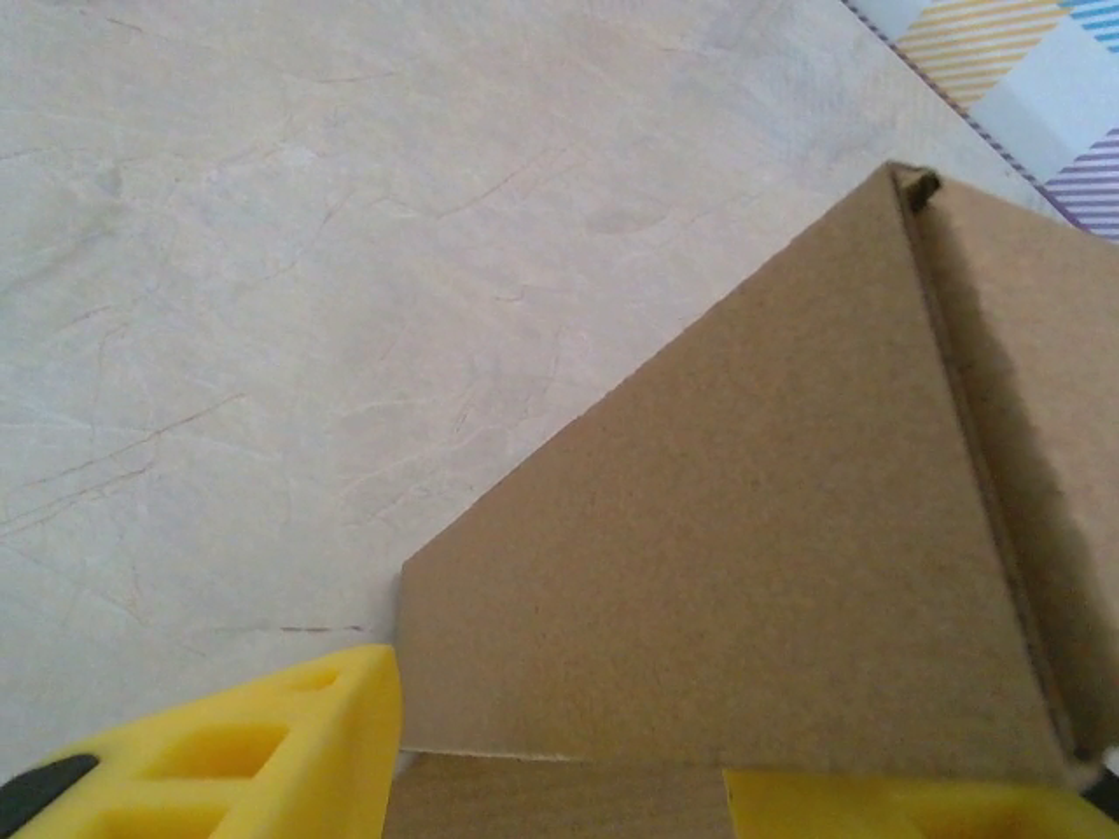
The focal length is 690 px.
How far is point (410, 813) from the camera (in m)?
0.140
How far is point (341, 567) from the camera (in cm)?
16.1
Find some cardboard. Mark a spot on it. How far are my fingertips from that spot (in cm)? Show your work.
Where the fingertips would meet: pixel (555, 681), depth ≈ 9.3 cm
Cardboard: pixel (756, 567), depth ≈ 5.9 cm
Ahead = object depth − fingertip depth = 5.9 − 9.3 = -3.4 cm
Right of the fingertips ≈ 1.7 cm
Down from the fingertips ≈ -2.3 cm
Distance = √(ahead² + right² + down²) = √((-3.4)² + 1.7² + (-2.3)²) = 4.4 cm
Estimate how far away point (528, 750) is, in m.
0.091
